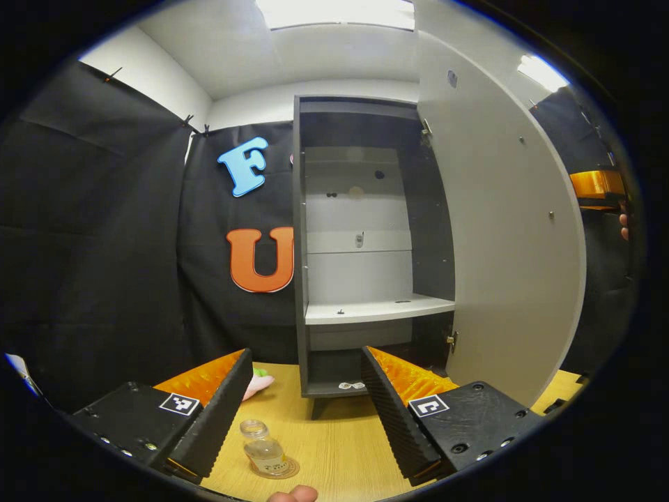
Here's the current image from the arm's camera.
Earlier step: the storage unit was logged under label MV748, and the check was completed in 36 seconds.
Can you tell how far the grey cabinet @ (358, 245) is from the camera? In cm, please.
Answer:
74.6
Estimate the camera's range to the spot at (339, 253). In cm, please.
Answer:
73.9
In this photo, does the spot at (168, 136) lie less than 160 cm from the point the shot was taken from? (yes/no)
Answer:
yes
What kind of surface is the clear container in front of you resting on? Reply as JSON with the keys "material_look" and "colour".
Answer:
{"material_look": "wood", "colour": "light yellowish brown"}
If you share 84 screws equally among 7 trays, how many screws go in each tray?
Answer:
Each tray gets 12 screws.
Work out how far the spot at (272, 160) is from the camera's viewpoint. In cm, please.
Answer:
102.2
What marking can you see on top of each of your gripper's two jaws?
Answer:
Square black-and-white tags
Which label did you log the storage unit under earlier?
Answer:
The storage unit was logged under label MV748.
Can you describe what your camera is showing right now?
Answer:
A fisheye view between two gripper jaws shows a tall cabinet standing open, with large foam-like letters on a black backdrop to its left and a clear container in front.
